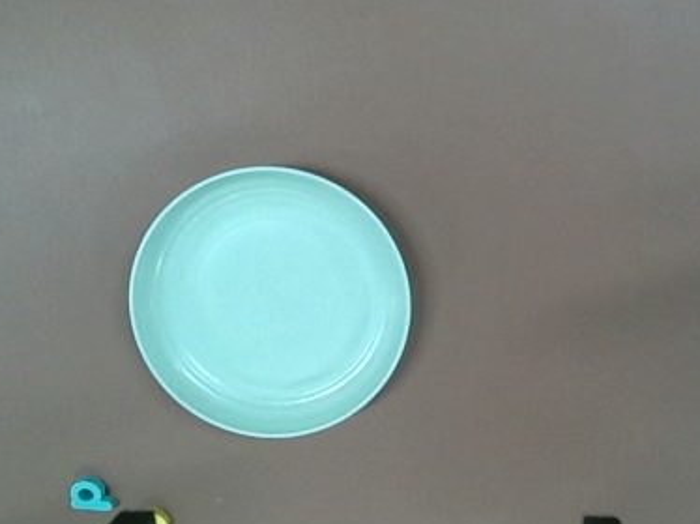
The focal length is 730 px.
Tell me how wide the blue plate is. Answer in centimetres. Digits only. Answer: 19.9
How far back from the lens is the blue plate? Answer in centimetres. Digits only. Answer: 53.3
